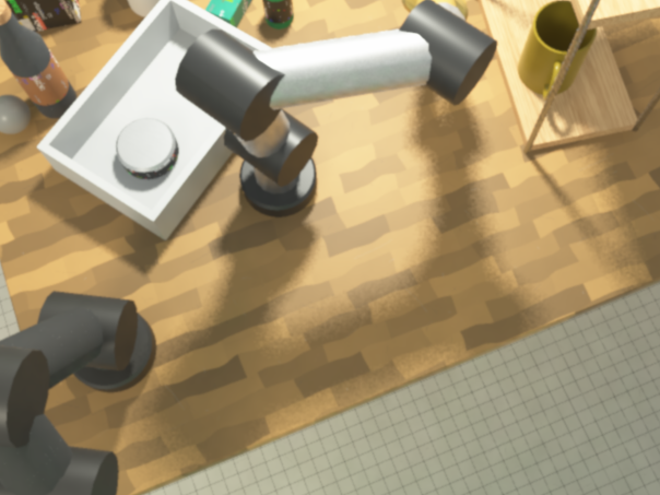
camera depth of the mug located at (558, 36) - 46.8 inches
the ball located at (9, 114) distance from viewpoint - 45.7 inches
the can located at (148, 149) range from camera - 45.4 inches
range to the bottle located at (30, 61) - 42.6 inches
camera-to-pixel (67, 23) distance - 49.8 inches
